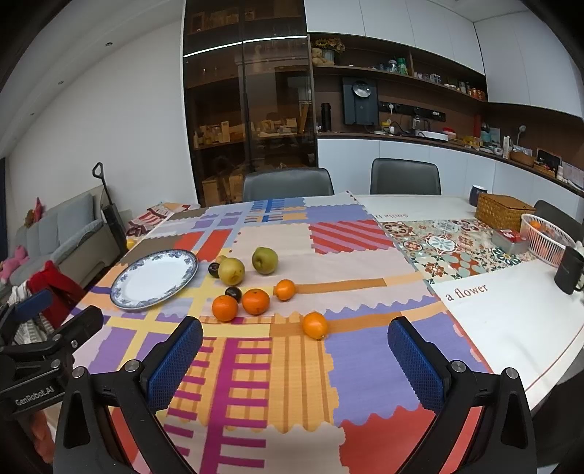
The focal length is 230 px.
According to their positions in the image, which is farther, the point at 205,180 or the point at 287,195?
the point at 205,180

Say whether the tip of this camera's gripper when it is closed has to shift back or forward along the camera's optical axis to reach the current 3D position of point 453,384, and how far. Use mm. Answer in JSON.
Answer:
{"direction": "back", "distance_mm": 76}

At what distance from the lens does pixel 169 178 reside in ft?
5.383

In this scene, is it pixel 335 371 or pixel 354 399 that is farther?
pixel 335 371

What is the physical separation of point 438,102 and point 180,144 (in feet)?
7.369

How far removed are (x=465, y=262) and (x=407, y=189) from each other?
0.665 meters

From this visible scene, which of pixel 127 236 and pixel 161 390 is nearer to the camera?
pixel 161 390

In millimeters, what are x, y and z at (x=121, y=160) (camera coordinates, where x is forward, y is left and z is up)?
(1492, 1607, 837)

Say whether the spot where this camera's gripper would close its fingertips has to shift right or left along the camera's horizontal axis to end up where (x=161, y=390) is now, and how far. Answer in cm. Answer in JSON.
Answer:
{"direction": "left", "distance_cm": 5.1}

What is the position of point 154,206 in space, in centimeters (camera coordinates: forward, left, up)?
(160.0, 118.6, 38.1)

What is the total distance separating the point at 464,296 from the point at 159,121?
2.132 meters

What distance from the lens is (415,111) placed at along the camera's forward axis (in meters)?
1.392

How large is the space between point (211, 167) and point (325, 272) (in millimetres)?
1392

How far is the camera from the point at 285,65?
3.531 feet

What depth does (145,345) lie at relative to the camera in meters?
0.264

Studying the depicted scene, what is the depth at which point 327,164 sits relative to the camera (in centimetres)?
127.2

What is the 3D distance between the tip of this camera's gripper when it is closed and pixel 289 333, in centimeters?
17.9

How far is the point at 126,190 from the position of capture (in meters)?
1.637

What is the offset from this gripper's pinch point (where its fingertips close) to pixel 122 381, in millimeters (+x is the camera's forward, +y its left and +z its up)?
(-79, 60, -8)

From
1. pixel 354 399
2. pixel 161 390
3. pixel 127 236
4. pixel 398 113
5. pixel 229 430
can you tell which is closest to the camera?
pixel 161 390

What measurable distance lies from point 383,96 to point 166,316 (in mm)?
1938

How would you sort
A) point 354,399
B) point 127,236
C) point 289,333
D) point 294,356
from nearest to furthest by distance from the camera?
1. point 354,399
2. point 294,356
3. point 289,333
4. point 127,236

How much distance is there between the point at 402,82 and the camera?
1272 millimetres

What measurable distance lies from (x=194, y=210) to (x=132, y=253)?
0.350 m

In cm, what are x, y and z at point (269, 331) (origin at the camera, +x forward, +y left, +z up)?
(29.6, 3.7, -11.0)

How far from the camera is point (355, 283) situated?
0.376 meters

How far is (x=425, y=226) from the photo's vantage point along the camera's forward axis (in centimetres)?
56.9
